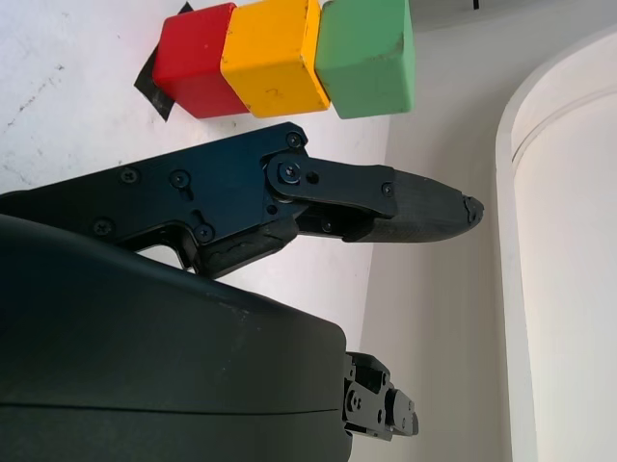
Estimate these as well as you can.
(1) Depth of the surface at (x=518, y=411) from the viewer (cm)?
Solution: 60.0 cm
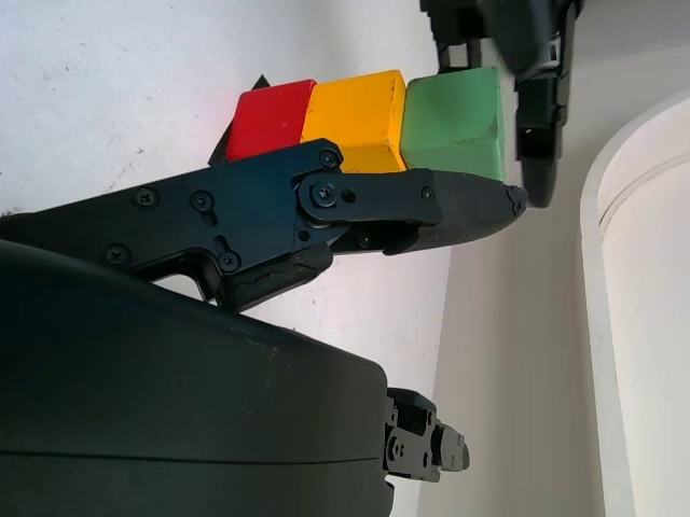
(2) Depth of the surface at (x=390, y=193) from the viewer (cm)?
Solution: 9.5 cm
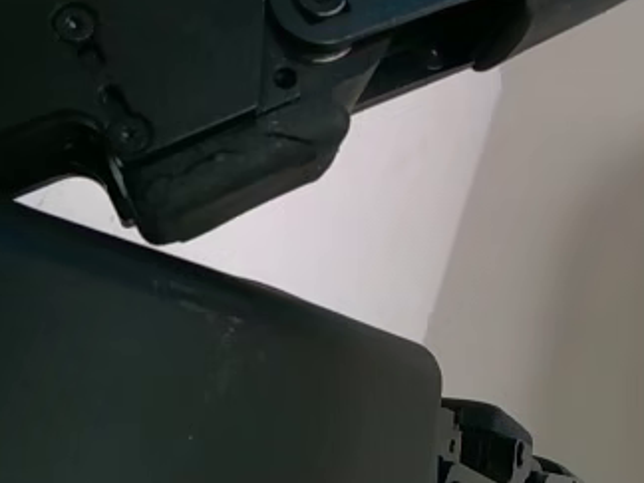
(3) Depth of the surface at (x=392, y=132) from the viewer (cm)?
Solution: 66.8 cm
